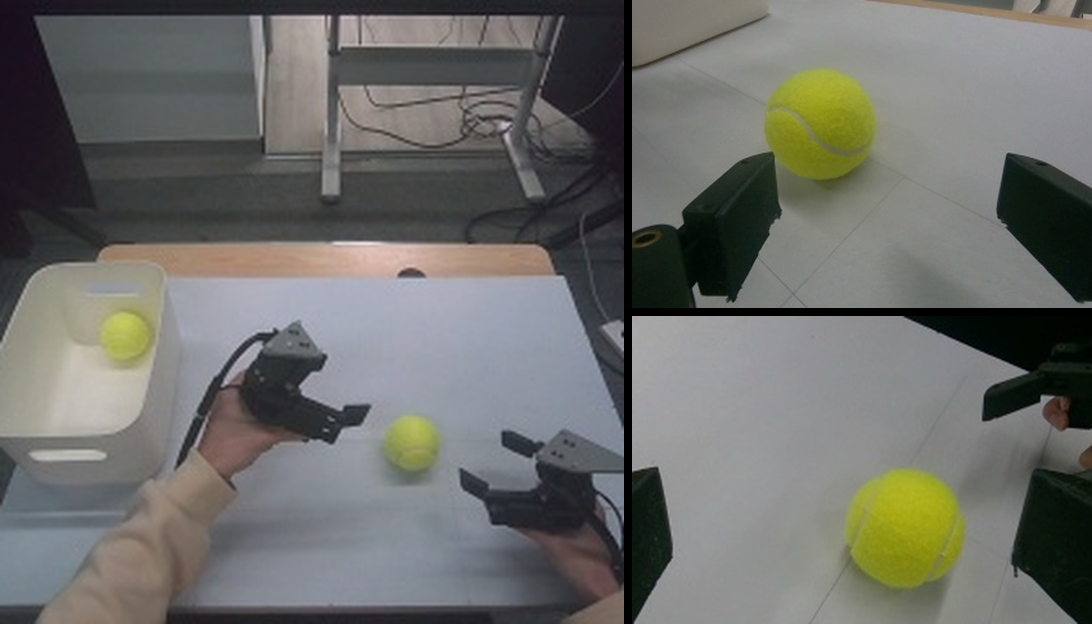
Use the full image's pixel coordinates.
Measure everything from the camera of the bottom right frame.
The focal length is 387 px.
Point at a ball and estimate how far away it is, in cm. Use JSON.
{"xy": [904, 527], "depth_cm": 19.3}
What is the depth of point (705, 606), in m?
0.210
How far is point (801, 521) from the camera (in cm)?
25.4
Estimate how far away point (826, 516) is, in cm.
26.0
